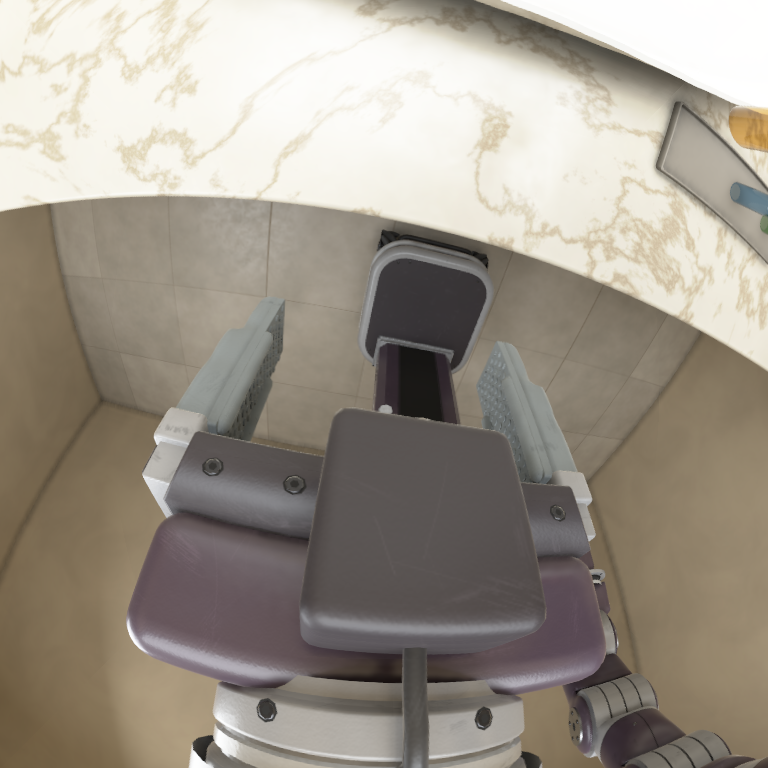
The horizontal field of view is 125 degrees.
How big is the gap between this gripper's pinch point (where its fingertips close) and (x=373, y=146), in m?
0.226

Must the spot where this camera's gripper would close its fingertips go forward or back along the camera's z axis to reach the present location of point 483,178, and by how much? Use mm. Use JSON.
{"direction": "forward", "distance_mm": 124}

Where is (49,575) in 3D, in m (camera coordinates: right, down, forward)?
(-1.581, 0.905, 0.929)

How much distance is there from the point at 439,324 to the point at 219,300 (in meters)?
0.925

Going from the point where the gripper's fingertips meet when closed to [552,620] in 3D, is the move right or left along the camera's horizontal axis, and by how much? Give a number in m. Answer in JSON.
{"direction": "right", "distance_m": 0.031}

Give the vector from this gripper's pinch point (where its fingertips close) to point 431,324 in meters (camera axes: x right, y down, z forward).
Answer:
(0.153, -0.176, 0.970)

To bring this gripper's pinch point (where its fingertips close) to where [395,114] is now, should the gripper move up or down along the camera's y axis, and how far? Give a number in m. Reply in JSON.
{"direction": "up", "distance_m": 0.221}

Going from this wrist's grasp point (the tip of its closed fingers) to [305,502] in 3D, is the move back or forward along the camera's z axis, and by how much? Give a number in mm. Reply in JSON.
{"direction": "back", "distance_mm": 93}

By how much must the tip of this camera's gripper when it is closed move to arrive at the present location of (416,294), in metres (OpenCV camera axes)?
(0.099, -0.260, 0.904)

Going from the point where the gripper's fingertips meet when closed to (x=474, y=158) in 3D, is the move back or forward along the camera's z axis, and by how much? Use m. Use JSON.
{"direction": "forward", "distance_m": 0.112}

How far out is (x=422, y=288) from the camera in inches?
41.22

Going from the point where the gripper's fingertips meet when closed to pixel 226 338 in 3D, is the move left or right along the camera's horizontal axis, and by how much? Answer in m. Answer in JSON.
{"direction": "left", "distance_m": 0.057}

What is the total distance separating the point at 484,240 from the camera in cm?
32.3

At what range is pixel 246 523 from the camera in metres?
0.059

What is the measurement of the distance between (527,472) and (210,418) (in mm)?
97

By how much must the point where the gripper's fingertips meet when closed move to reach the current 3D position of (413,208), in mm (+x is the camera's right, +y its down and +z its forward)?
(26, -150, 148)

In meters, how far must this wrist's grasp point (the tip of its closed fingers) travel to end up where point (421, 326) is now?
0.999

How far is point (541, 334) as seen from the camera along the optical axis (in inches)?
55.40

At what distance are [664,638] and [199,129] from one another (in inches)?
93.38

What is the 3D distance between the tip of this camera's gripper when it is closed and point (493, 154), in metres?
0.243
